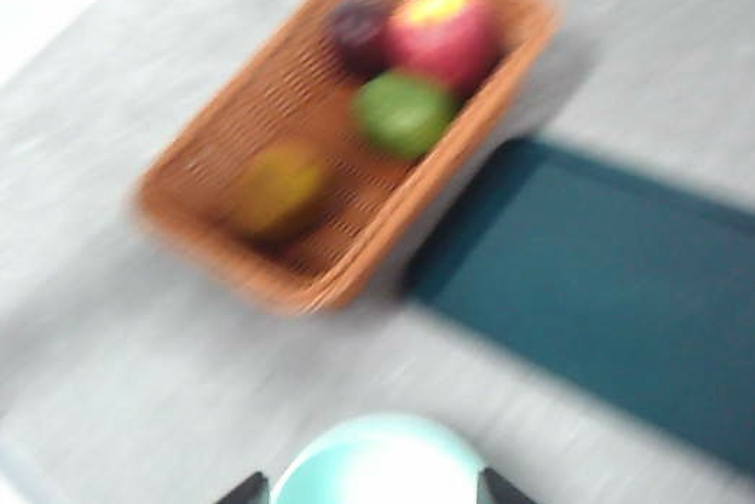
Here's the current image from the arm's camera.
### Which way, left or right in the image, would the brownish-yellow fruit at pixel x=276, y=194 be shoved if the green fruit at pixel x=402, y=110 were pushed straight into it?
left

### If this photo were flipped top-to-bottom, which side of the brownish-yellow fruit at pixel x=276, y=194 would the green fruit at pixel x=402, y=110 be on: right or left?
right

